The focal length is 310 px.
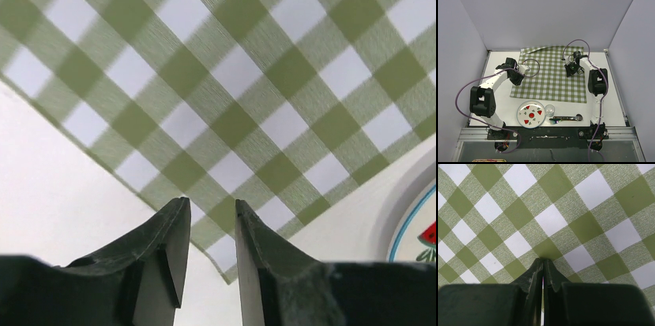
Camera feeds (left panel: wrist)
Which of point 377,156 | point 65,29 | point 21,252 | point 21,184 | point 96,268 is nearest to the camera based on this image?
point 96,268

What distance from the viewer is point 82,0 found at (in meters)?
0.186

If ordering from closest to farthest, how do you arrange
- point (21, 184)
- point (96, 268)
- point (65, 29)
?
point (96, 268) → point (65, 29) → point (21, 184)

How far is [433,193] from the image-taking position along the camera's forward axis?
21.7cm

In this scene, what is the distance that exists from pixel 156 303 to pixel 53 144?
18.3cm

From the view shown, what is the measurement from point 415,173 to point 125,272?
223 mm

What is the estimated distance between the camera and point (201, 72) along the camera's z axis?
7.84 inches

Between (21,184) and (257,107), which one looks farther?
(21,184)

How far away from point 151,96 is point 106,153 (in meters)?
0.055

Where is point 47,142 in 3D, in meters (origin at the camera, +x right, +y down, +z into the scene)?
(-0.123, -0.015, 0.222)

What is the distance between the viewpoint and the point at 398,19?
0.181m

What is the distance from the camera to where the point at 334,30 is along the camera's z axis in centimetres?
18.5

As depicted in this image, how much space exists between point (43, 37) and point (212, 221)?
16.9 centimetres

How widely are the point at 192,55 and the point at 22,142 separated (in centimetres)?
13.9

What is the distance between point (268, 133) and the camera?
0.212m

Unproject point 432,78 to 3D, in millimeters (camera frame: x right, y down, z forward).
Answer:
(135, -53, 193)

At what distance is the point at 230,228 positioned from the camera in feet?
0.793

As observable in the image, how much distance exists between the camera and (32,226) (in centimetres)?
25.0

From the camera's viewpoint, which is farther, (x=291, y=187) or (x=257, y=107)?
(x=291, y=187)

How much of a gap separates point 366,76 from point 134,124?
0.507ft

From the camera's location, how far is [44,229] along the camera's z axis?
0.250m

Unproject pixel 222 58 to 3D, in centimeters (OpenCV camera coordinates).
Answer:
(0.2, -6.5, 19.5)
